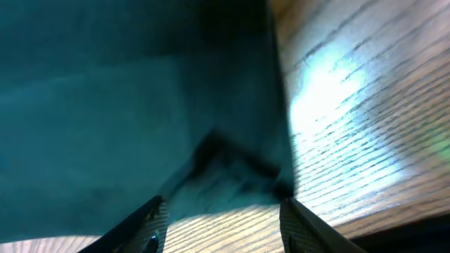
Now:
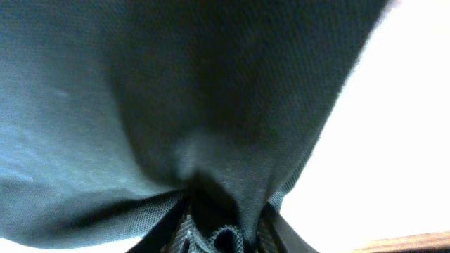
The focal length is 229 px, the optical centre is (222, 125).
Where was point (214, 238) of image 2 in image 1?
moved
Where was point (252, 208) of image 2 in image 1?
moved
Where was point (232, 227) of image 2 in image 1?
moved
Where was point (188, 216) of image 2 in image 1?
on the gripper
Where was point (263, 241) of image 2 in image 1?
on the gripper
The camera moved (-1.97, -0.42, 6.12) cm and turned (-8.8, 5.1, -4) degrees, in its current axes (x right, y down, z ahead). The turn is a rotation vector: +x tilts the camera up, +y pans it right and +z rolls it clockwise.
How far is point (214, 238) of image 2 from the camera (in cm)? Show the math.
Same point in image 1: it moved, so can't triangulate
Depth by eye ≈ 7.0 cm
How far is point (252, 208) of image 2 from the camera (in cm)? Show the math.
Same point in image 1: it moved, so can't triangulate
Depth by eye ≈ 7.4 cm
